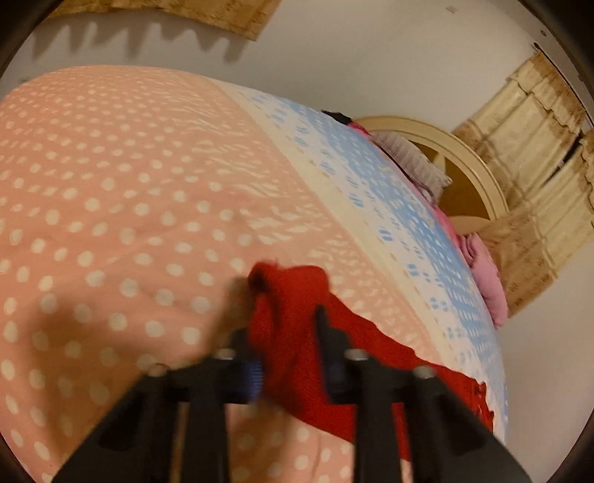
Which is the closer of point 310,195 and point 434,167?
point 310,195

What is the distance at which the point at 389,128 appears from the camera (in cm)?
142.8

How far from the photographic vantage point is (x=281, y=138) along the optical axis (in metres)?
0.290

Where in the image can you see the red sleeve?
(293, 297)

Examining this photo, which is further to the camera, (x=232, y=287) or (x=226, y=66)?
(x=226, y=66)

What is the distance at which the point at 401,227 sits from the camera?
15.30 inches

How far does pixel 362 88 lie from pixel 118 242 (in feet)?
6.674

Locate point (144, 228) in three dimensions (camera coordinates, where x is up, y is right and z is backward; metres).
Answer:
(0.013, -0.078, -0.103)

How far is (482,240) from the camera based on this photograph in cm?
123.9

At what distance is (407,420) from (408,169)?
4.767 ft

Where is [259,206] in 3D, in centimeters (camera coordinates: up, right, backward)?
(3.6, -2.3, -17.0)

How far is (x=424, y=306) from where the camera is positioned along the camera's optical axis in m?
0.268

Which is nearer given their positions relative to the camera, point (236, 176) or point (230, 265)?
point (230, 265)

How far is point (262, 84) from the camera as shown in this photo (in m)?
1.280

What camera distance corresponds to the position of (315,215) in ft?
0.718

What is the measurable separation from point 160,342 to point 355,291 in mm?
157

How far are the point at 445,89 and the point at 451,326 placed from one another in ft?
5.933

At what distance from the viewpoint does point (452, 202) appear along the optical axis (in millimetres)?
1325
